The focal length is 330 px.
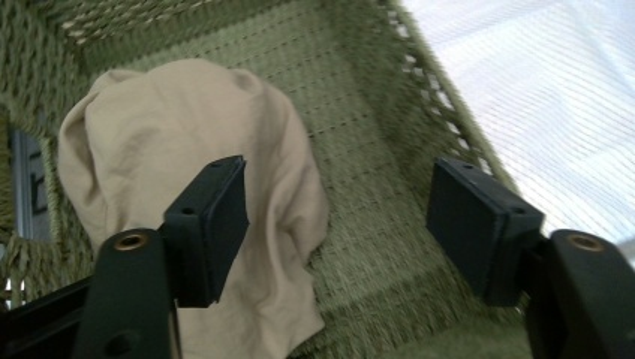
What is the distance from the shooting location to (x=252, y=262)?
210 millimetres

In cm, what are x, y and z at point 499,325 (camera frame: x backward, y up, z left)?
(-21.1, -9.6, -11.9)

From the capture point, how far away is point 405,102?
0.741 feet

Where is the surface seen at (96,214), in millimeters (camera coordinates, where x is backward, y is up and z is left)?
(-225, -24, 154)

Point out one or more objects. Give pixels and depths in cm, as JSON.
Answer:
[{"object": "soft crumpled cloth", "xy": [186, 171], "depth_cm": 20.8}]

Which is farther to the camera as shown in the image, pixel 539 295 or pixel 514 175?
pixel 514 175

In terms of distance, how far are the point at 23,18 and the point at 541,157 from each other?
44.9 cm

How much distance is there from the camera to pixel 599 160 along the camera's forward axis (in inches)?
10.81

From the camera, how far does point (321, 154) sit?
0.953 ft

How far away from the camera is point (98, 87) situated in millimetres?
236

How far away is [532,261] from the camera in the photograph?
0.073 meters

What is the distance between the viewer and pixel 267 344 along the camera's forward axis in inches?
8.30

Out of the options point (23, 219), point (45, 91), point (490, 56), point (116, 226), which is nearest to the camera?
point (23, 219)

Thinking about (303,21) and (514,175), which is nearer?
(514,175)

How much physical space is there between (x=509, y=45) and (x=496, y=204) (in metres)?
0.308

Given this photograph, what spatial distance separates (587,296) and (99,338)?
8.0 cm

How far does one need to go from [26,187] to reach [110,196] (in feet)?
0.157

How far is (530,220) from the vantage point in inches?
2.85
